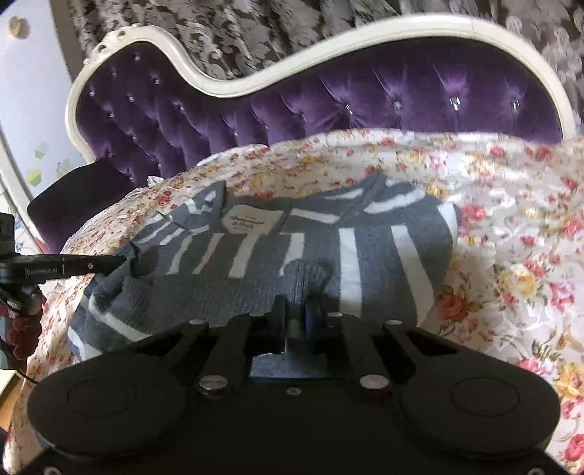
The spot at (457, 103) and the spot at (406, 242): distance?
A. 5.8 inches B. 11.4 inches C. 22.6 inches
B.
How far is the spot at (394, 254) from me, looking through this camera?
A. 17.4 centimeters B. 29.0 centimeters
A.
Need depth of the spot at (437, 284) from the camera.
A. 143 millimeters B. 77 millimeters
A.
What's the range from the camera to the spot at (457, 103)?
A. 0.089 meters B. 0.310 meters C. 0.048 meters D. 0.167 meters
B.
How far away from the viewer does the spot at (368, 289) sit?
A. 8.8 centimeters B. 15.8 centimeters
B.
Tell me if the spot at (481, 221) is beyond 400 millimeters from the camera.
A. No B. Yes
A.
